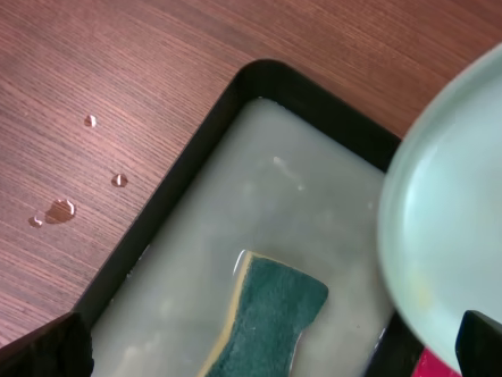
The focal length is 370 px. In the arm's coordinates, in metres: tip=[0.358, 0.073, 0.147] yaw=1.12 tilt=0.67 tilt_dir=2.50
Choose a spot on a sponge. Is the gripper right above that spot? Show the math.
Sponge: at (279, 296)
Spot straight below the gripper: (239, 300)
Error right in the picture ≈ 0.024 m
Error up in the picture ≈ 0.003 m
Picture right, in the arm's axes = (cos(yaw), sin(yaw)) = (cos(1.12), sin(1.12)) = (0.436, 0.900)
Picture up, in the arm's axes = (-sin(yaw), cos(yaw)) = (-0.900, 0.436)
Move = error right × picture right + error up × picture up = 0.024 × (0.436, 0.900) + 0.003 × (-0.900, 0.436) = (0.008, 0.023) m
Goal = tip + move = (0.358, 0.073) + (0.008, 0.023) = (0.366, 0.096) m
Length of the move = √(0.008² + 0.023²) = 0.024 m
Lined up (within 0.02 m)? 0.024 ≥ 0.02, so no
